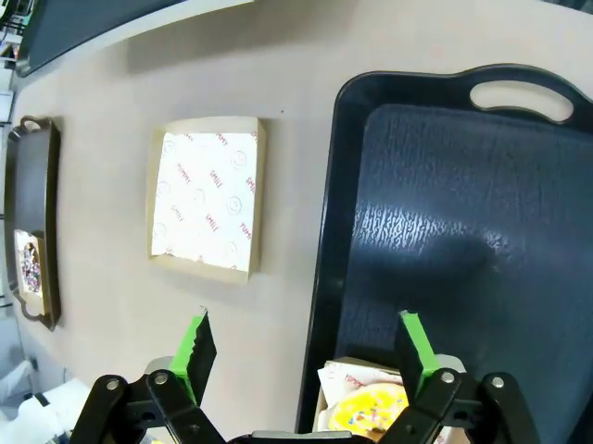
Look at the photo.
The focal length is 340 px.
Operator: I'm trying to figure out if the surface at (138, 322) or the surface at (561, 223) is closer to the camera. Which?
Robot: the surface at (561, 223)
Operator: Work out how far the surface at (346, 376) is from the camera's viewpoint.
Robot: ~244 mm
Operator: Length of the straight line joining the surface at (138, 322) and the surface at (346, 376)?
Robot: ~294 mm
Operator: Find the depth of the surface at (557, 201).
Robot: ~200 mm
